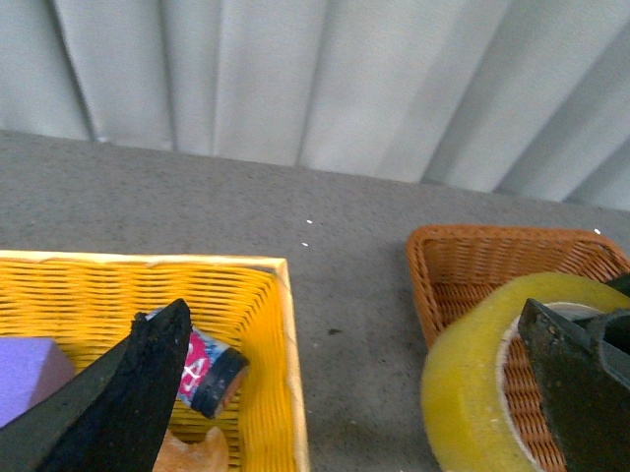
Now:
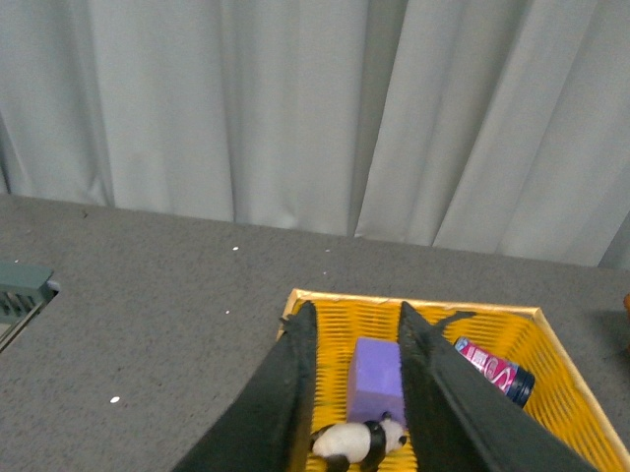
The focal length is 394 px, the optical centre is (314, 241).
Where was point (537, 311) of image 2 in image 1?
[282, 263]
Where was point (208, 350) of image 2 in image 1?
out of view
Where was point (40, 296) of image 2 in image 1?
out of view
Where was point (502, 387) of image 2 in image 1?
[187, 388]
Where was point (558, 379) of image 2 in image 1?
[275, 365]
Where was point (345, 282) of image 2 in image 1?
[54, 214]
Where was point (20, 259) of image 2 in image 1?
out of view
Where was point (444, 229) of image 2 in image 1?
[220, 134]
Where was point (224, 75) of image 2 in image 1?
out of view
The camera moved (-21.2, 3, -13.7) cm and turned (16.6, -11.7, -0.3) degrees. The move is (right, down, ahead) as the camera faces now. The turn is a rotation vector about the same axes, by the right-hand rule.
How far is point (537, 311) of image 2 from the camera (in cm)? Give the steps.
Same point in image 1: (282, 263)
Lens distortion: small
Without the rotation = (282, 263) rotated by (-16.6, 11.7, 0.3) degrees = (363, 384)
Parallax in x = 363 − 537 = -174 px
Pixels from centre = 363 − 314 = 49 px
Depth = (focal length × move right − pixels from centre × move ahead) / parallax = (394 × (-21.2) − 49 × (-13.7)) / (-174) = (-8352.8 − (-671.3)) / (-174) = -7681.5 / (-174) = 44.1 cm
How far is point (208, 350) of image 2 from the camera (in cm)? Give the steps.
Same point in image 1: out of view, so can't triangulate
Depth by eye ≈ 43.8 cm
